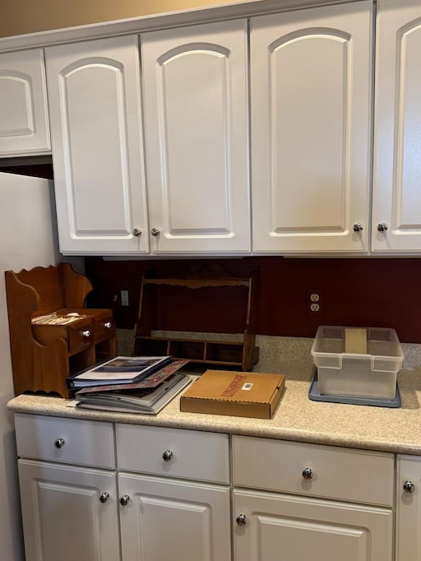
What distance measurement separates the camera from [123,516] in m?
1.65

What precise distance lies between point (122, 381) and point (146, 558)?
2.04 ft

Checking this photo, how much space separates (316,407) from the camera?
158cm

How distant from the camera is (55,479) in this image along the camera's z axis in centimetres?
172

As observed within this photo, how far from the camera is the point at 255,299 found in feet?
6.55

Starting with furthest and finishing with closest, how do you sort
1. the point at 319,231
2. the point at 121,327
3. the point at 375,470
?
the point at 121,327, the point at 319,231, the point at 375,470

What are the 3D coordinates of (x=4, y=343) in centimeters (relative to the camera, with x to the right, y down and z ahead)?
(-75, 23, 174)

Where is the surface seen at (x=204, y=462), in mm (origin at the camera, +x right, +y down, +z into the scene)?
(-20, 596, 1537)

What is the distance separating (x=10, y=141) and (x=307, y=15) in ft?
4.04

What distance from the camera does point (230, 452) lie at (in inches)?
59.4

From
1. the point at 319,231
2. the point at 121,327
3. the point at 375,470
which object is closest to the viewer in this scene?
the point at 375,470

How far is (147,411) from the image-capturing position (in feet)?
5.16

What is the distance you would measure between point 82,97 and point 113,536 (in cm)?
162

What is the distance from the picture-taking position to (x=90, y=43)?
5.85ft

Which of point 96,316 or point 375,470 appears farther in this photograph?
point 96,316

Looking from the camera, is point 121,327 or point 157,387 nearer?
point 157,387

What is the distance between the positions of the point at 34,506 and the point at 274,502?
0.91m

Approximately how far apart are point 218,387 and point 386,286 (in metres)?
0.80

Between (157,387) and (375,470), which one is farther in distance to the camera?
(157,387)

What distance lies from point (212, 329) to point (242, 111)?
0.95 meters

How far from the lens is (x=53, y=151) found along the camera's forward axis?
1878 mm

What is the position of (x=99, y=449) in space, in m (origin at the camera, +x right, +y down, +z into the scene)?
(-0.39, 0.59, 1.65)

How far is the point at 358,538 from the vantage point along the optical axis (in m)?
1.40
